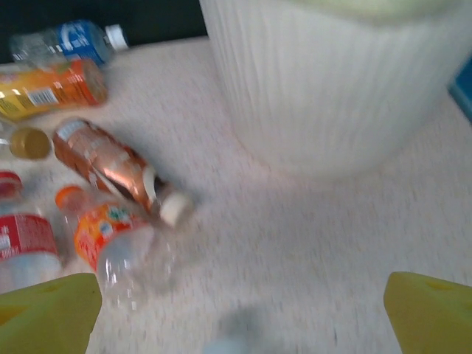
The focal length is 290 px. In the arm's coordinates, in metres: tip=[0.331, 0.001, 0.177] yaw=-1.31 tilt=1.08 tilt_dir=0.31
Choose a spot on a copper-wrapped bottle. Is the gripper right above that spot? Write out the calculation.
Copper-wrapped bottle: at (111, 166)
Where the gripper would land: (260, 344)
Error right in the picture ≈ -0.136 m
Error up in the picture ≈ 0.150 m
Picture right, in the arm's axes = (cos(yaw), sin(yaw)) = (cos(-1.31), sin(-1.31)) = (0.258, -0.966)
Picture up, in the arm's axes = (-sin(yaw), cos(yaw)) = (0.966, 0.258)
Move = error right × picture right + error up × picture up = -0.136 × (0.258, -0.966) + 0.150 × (0.966, 0.258) = (0.110, 0.170) m
New position = tip + move = (0.331, 0.001) + (0.110, 0.170) = (0.441, 0.171) m
Length of the move = √(0.110² + 0.170²) = 0.202 m
Lined up (within 0.02 m)? 0.202 ≥ 0.02, so no
